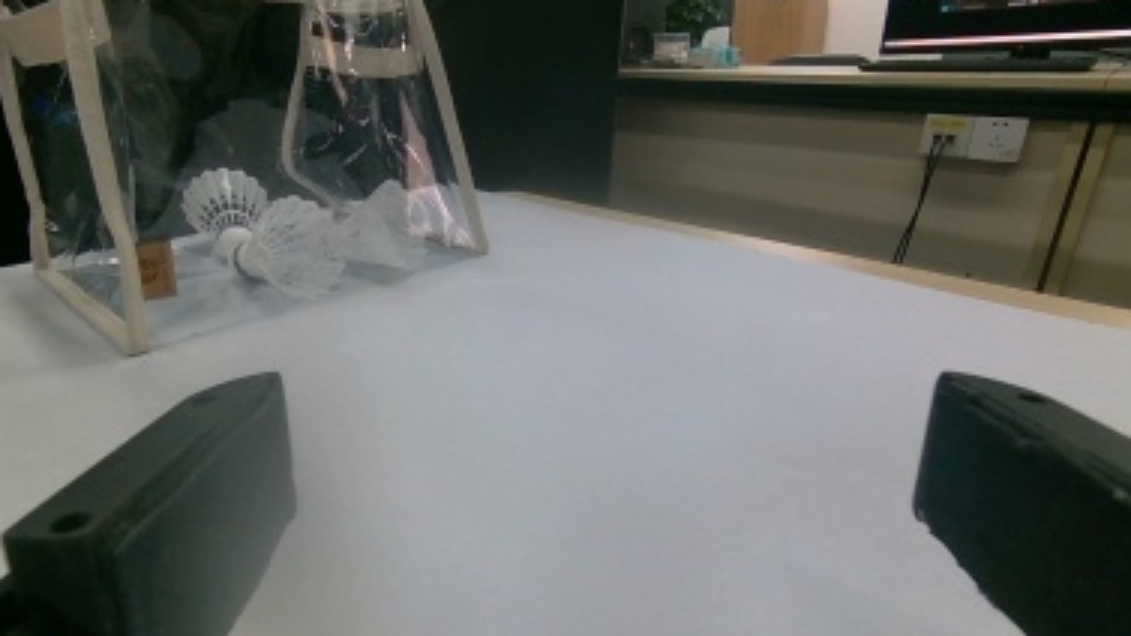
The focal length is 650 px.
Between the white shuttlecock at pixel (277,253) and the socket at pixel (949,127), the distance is 124 cm.
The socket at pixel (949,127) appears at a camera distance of 118 cm.
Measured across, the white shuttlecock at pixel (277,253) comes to 6 cm.
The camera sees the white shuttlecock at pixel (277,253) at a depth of 40 cm.
